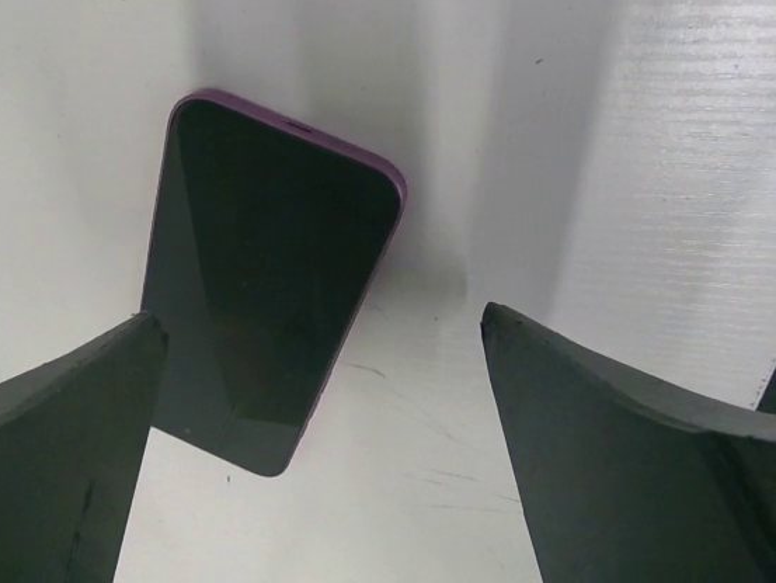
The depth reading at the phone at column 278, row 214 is 6.3 in.
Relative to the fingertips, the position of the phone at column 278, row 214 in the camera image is higher.
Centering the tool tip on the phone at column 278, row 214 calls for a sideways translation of 0.5 in left.
